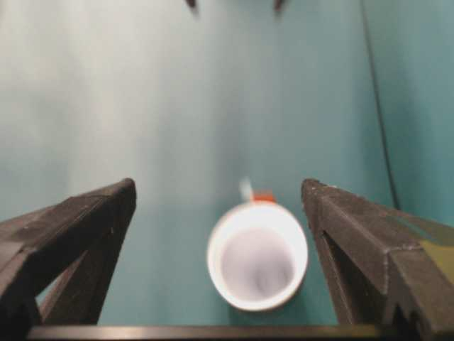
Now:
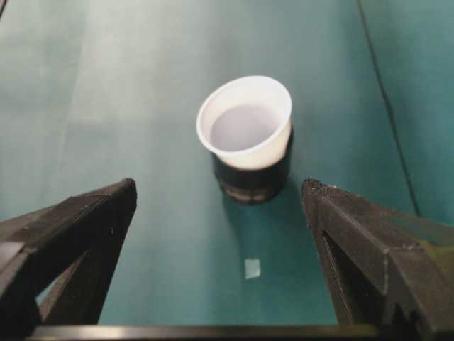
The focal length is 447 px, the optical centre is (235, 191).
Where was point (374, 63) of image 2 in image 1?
[385, 153]
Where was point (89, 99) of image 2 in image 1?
[89, 179]
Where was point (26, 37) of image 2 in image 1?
[20, 93]
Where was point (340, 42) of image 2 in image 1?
[352, 125]
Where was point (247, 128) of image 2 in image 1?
[256, 245]
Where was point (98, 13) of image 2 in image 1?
[98, 67]
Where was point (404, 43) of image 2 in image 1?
[417, 131]
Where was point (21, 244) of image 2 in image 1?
on the gripper
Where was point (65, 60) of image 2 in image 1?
[63, 127]
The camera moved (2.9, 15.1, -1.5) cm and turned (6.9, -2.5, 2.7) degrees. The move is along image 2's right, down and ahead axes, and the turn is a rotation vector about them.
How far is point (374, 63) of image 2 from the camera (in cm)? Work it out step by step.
Same point in image 1: (385, 153)
Lens distortion: small
Without the rotation = (385, 153) rotated by (-6.9, 2.5, -2.7) degrees = (406, 199)
Shift in y = 199 - 63 = 136 px
Pixels from centre = 199 - 191 = 8 px
Depth = (focal length * move down - pixels from centre * move ahead) / shift = (447 * 15.1 - 8 * (-1.5)) / 136 = (6749.7 - (-12)) / 136 = 6761.7 / 136 = 49.7 cm
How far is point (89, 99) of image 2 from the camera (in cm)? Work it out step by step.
Same point in image 1: (89, 179)
Lens distortion: small
Without the rotation = (89, 179) rotated by (-6.9, 2.5, -2.7) degrees = (111, 239)
Shift in y = 239 - 99 = 140 px
Pixels from centre = 239 - 191 = 48 px
Depth = (focal length * move down - pixels from centre * move ahead) / shift = (447 * 15.1 - 48 * (-1.5)) / 140 = (6749.7 - (-72)) / 140 = 6821.7 / 140 = 48.7 cm
